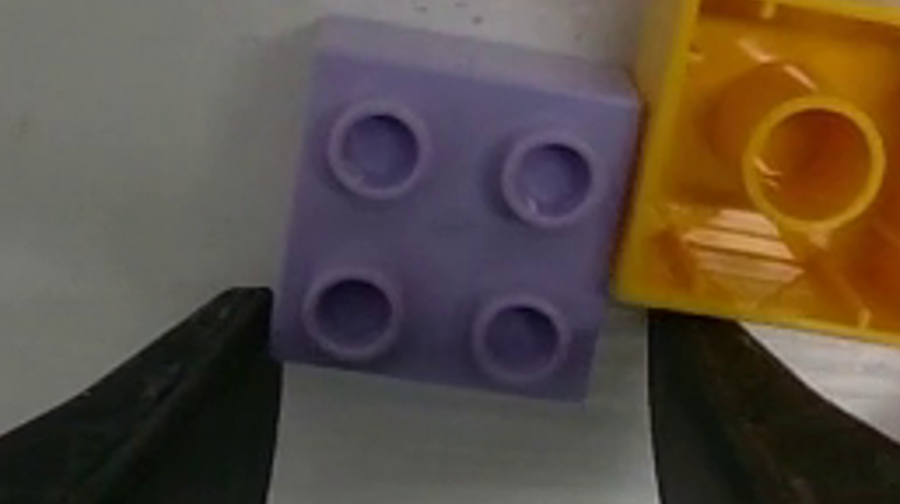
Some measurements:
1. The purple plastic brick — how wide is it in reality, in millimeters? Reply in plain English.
For the purple plastic brick, the width is 31 millimetres.
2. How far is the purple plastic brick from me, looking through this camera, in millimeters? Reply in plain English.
Relative to the camera, the purple plastic brick sits at a depth of 131 millimetres.
